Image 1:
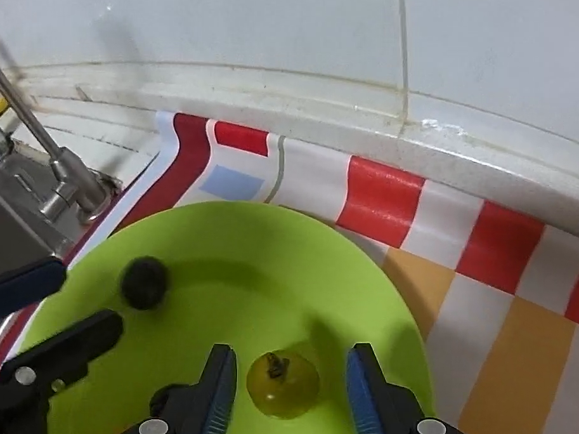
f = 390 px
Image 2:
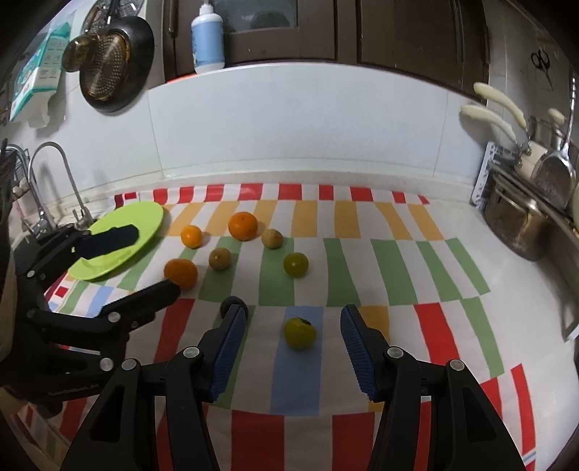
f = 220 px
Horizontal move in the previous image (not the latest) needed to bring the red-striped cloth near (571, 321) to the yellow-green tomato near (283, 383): left.
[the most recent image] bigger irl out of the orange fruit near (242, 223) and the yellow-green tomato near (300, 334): the orange fruit
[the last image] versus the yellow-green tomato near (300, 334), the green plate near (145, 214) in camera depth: farther
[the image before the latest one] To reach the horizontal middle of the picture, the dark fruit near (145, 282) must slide right.
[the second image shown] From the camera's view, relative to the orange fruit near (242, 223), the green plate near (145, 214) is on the left.
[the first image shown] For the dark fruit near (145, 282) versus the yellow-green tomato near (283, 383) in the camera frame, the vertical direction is up.
